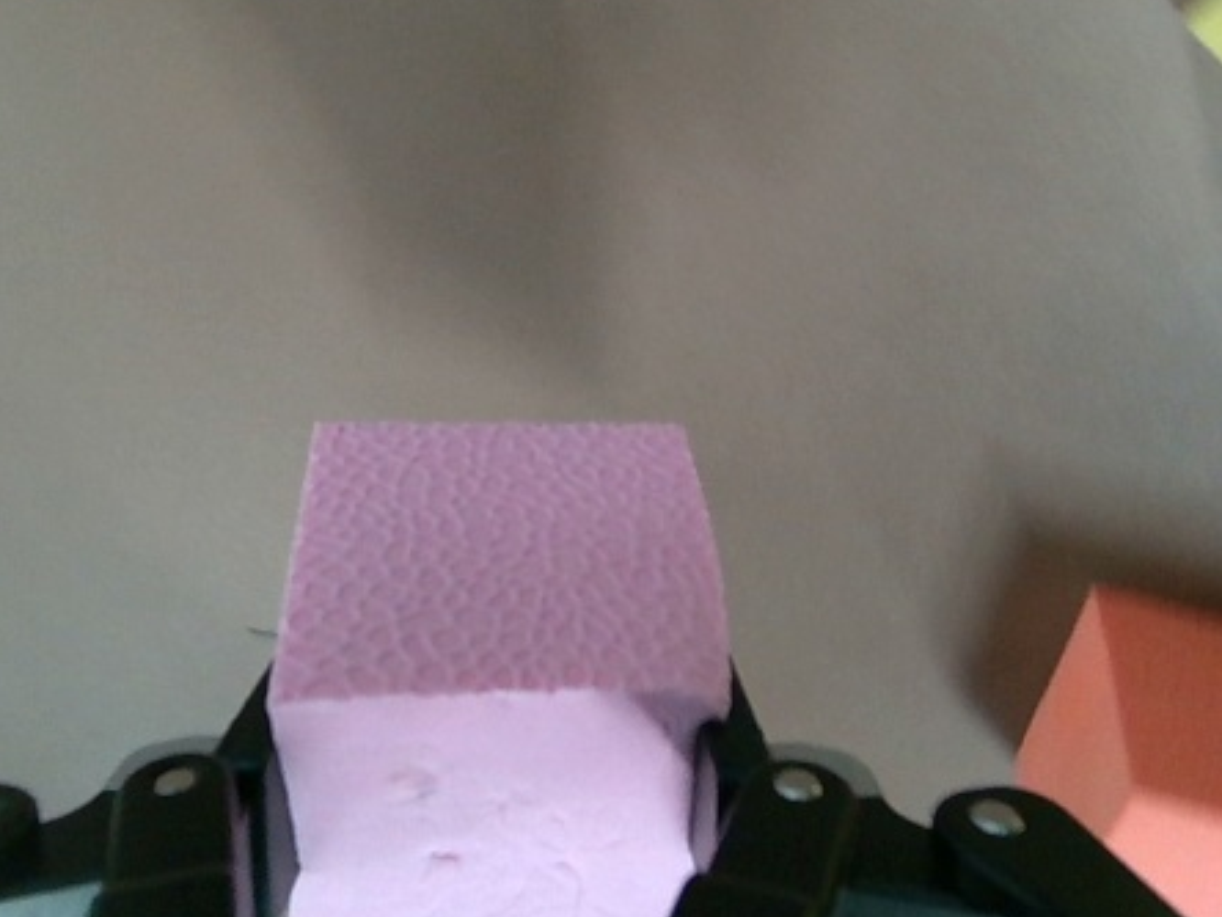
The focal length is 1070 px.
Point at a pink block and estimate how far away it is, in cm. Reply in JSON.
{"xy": [499, 676], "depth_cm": 12.5}
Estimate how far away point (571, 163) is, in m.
0.239
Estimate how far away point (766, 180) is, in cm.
22.8
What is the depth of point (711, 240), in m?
0.238
